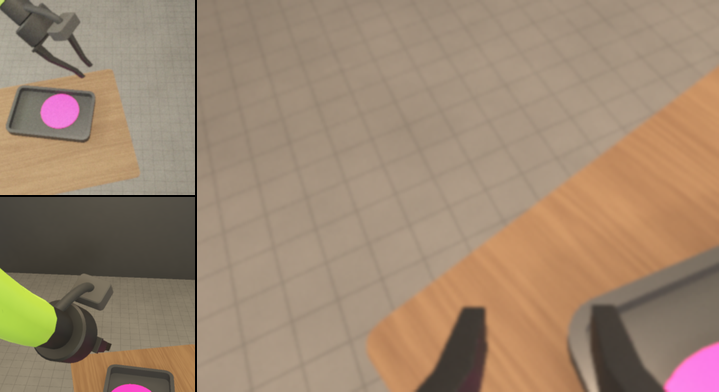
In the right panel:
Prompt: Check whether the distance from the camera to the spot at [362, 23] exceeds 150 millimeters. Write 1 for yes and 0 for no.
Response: 1

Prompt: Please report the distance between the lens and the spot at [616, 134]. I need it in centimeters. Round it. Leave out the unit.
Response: 23

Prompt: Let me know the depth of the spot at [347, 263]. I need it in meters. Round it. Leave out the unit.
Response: 0.22

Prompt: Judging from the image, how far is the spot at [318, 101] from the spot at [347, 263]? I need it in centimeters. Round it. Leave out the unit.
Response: 12

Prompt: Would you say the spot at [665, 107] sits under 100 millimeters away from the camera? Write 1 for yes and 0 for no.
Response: 0

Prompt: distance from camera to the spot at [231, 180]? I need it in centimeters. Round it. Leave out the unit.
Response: 27

